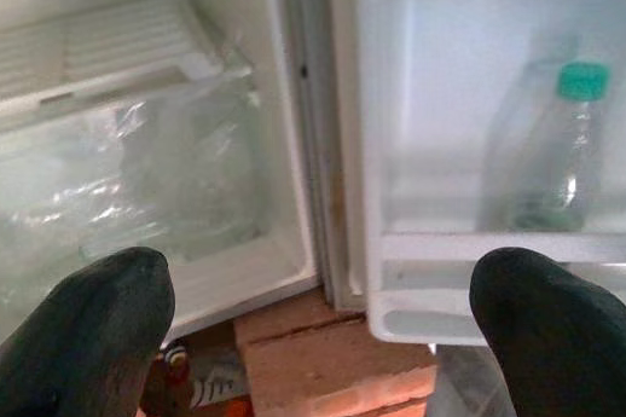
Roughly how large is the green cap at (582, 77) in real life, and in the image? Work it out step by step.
Physical size ≈ 2.2 cm
Endpoints: (581, 101), (584, 63)
Apparent size = √((584 − 581)² + (101 − 63)²) = 38 px
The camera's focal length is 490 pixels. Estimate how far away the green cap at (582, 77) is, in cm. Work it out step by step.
Depth = focal length × physical size ÷ apparent size = 490 × 2.2 ÷ 38 = 28.4 cm
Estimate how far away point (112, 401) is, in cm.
7.3
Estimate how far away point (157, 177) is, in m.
0.53
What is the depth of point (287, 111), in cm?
40.2
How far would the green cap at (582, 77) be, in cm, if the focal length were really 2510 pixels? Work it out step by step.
Depth = focal length × physical size ÷ apparent size = 2510 × 2.2 ÷ 38 = 145.3 cm
